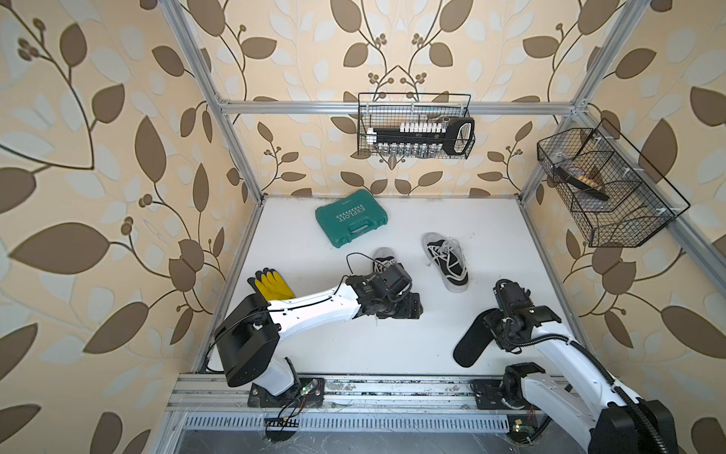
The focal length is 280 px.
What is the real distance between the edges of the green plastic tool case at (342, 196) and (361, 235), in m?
0.189
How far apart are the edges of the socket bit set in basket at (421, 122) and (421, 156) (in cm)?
10.7
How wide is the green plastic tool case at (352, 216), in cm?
24.8
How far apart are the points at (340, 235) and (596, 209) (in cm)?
79.1
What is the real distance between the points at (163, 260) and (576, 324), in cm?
125.7
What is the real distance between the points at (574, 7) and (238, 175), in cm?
120.4
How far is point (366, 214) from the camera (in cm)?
109.9
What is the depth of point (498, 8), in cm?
73.8
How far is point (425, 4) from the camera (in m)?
0.734
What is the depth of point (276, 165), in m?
1.140
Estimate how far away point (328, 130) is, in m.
1.018
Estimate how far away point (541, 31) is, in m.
0.779
